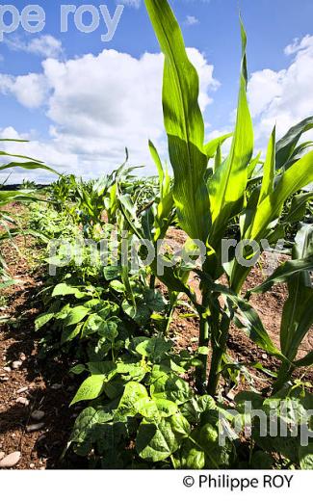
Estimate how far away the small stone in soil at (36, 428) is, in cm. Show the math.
Opposite edges: (25, 429), (43, 425)
True span ≈ 5.9 cm
Apparent span = √((43 - 25)² + (429 - 425)²) = 18 px
Focal length ≈ 290 px
Depth = focal length · true span / apparent span = 290 · 5.9 / 18 = 95.1 cm
